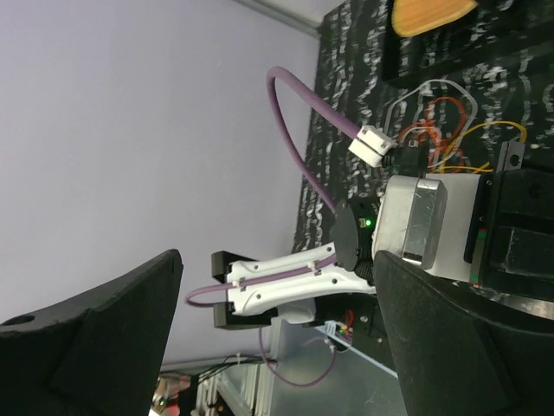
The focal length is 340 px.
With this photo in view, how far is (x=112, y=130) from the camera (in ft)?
2.635

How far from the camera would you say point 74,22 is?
29.32 inches

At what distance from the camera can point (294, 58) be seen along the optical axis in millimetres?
1028

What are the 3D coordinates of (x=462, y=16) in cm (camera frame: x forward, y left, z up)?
(60.4, -32.9, 35.1)

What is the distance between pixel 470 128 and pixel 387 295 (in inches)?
21.72

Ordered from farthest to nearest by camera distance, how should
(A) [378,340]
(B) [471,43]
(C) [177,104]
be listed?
(C) [177,104] → (A) [378,340] → (B) [471,43]

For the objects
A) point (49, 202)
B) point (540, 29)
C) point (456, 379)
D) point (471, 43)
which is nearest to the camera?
point (456, 379)

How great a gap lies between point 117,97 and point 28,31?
20.2 cm

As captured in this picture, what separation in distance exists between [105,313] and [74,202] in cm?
81.9

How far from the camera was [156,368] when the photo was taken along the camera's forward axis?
0.118m

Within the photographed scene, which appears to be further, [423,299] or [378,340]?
[378,340]

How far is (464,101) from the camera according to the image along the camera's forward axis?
0.586 meters

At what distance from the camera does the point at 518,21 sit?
522mm

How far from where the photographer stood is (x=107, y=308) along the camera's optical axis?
0.279 feet

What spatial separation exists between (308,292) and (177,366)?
0.687m

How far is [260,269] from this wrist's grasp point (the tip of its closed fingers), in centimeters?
24.9

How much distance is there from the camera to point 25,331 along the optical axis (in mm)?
61

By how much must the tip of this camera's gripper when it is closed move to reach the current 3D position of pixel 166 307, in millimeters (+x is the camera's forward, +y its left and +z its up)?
(-21, 41, -17)

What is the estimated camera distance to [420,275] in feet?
0.356

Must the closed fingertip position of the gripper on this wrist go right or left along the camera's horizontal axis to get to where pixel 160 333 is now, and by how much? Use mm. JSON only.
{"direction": "left", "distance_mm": 41}

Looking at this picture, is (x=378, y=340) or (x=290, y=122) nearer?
(x=378, y=340)

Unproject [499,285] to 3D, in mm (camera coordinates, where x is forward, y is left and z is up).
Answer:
(164, -107, -36)

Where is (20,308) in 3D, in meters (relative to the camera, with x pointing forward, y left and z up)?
(0.744, 0.578, -0.214)

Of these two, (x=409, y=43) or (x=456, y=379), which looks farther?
(x=409, y=43)

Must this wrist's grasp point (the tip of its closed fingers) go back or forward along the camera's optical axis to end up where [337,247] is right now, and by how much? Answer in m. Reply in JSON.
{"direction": "forward", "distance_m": 0.118}

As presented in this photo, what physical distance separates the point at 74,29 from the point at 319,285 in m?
0.798

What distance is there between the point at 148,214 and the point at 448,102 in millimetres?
719
